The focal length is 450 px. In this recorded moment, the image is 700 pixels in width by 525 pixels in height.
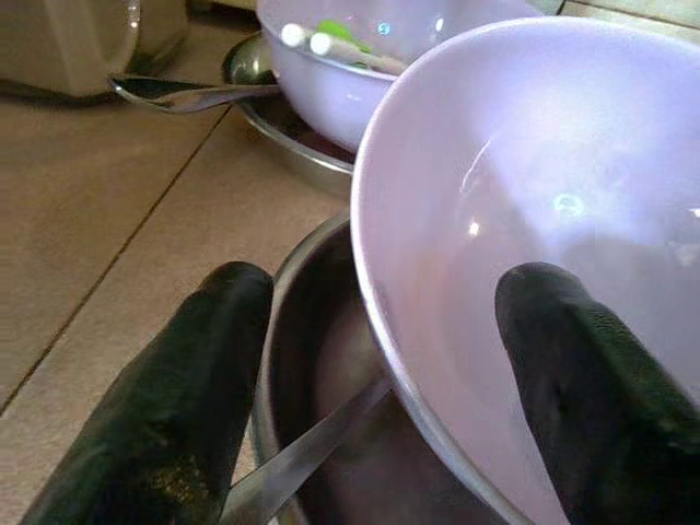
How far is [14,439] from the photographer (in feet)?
0.408

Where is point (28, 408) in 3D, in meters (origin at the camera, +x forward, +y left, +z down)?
(0.130, 0.096, 0.043)

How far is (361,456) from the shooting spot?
0.406 ft

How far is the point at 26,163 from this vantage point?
199 millimetres

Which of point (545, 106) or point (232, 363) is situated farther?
point (545, 106)

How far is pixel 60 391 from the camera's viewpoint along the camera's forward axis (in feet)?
0.442

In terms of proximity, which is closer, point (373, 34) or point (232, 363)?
point (232, 363)

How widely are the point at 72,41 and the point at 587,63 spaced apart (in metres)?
0.207

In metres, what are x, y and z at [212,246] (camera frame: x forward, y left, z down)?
(0.181, 0.058, -0.007)

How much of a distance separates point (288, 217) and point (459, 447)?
14.6 centimetres

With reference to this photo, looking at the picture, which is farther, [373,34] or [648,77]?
[373,34]

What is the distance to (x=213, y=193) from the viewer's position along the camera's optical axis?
202mm

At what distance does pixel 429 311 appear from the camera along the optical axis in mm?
138

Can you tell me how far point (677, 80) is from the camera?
0.436ft

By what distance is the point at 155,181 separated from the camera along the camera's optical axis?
7.98 inches

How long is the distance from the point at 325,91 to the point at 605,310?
0.438 feet

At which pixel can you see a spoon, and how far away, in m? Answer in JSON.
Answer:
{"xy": [295, 458], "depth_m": 0.101}

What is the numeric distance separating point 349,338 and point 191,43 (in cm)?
24.7
